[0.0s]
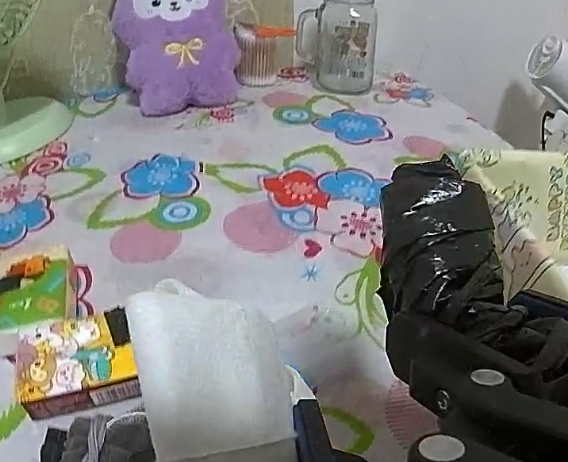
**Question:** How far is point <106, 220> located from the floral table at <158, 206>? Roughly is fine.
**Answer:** 4 cm

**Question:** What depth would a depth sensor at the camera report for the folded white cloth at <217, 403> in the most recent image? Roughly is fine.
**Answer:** 8 cm

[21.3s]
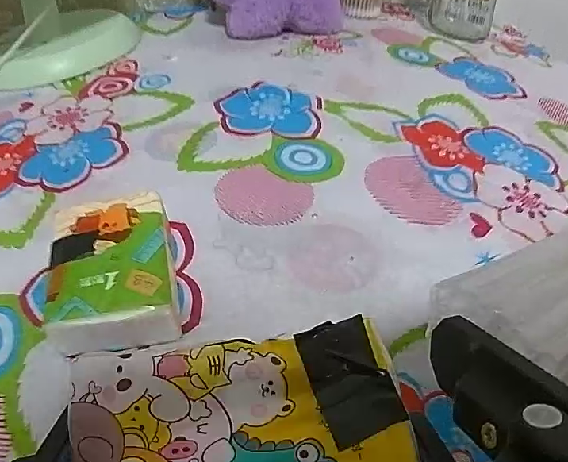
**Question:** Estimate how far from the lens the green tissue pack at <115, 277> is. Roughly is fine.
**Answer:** 18 cm

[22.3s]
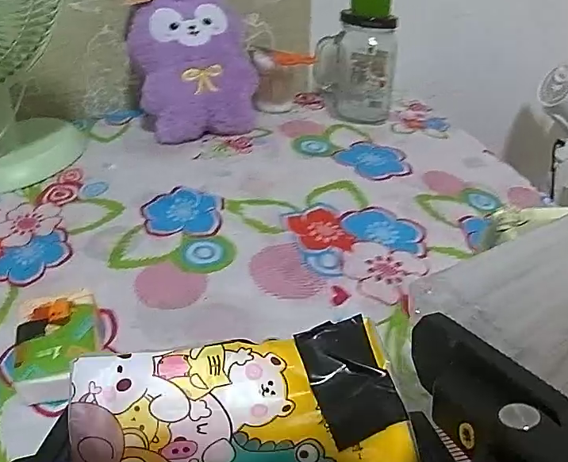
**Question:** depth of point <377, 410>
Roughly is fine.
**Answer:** 10 cm

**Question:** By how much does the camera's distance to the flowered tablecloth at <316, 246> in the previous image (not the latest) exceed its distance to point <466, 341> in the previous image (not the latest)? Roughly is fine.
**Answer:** 14 cm

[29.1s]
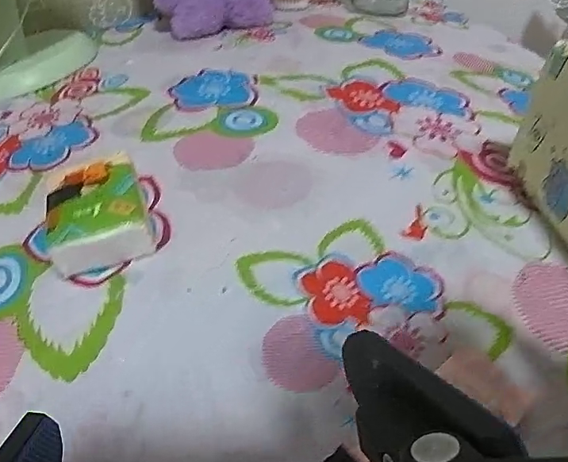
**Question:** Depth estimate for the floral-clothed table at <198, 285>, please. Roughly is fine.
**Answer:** 23 cm

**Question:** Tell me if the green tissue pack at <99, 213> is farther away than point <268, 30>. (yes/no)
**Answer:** no

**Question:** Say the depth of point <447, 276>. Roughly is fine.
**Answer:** 23 cm

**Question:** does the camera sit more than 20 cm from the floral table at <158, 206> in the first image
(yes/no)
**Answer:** yes

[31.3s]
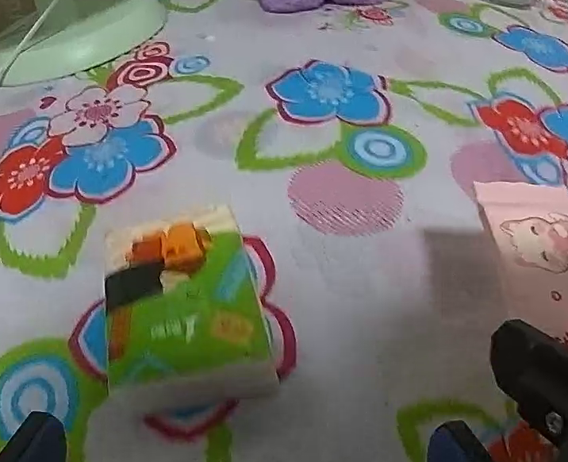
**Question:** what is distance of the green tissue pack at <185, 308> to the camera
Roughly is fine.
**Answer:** 15 cm

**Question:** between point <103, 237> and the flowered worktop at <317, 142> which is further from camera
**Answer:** the flowered worktop at <317, 142>

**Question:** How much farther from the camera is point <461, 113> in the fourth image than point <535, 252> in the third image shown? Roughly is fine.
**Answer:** 24 cm

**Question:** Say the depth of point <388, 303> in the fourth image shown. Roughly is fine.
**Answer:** 22 cm

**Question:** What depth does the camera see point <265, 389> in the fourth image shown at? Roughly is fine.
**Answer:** 18 cm

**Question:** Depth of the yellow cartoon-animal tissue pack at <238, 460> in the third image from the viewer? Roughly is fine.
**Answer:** 9 cm

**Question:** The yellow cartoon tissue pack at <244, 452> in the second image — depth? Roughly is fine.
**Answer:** 9 cm

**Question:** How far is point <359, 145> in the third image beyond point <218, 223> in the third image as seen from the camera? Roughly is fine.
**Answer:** 14 cm

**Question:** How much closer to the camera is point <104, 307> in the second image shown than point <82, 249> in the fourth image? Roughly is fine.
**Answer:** 5 cm

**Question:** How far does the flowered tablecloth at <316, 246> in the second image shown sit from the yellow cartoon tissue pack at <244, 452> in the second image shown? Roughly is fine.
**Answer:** 15 cm

